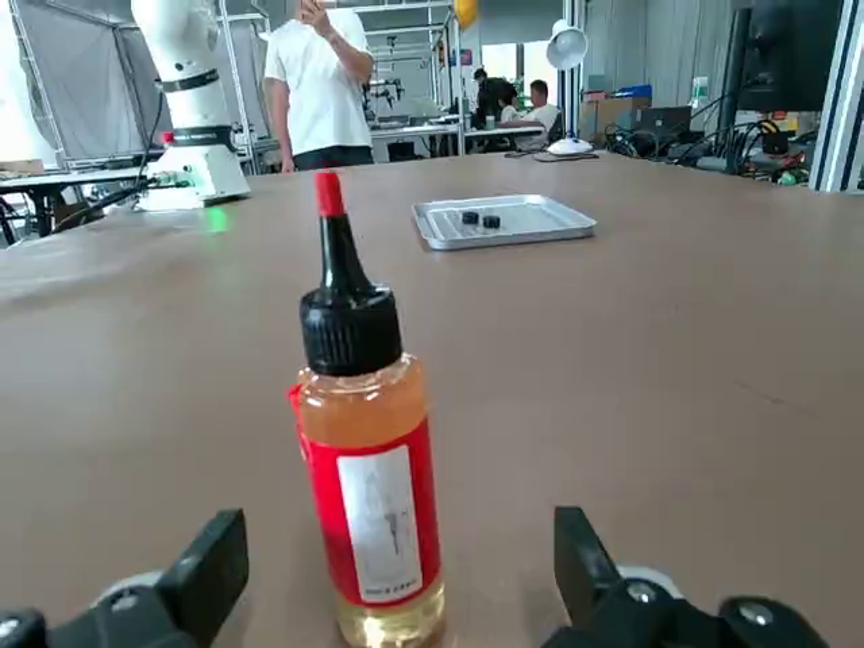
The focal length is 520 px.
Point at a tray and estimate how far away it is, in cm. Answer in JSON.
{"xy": [540, 230], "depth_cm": 56.6}
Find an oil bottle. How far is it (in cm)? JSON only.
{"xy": [369, 500], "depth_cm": 12.7}
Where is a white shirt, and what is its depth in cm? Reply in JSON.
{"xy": [316, 81], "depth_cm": 227.3}
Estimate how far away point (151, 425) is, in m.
0.27
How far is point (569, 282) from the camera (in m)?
0.44
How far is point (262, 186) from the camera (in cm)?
133.2
